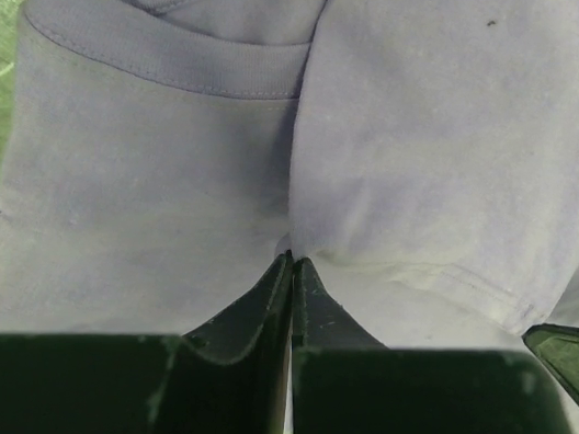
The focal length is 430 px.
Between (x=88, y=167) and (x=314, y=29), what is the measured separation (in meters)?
0.090

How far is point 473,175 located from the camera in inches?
7.90

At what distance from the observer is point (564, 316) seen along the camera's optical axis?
310 mm

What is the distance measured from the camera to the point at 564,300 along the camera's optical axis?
0.296 metres

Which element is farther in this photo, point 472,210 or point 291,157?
point 472,210

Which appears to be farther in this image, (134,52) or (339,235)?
(339,235)

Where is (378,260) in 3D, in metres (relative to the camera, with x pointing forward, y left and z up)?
(0.211, -0.044, -0.021)

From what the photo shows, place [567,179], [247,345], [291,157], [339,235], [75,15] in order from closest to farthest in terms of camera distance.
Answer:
[247,345]
[75,15]
[291,157]
[339,235]
[567,179]

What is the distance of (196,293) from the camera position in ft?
0.665

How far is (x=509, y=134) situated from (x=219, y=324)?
167 millimetres

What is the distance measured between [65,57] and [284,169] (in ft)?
0.274

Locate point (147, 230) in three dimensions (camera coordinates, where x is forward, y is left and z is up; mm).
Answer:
(173, 56, -5)

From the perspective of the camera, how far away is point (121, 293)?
0.188m

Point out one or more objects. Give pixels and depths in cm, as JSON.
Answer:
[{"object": "purple cloth", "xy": [160, 201], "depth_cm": 16.5}]

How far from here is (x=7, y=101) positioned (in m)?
0.135

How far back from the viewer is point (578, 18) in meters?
0.165

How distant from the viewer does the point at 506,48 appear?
166 millimetres

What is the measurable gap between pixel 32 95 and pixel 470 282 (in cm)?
22.6
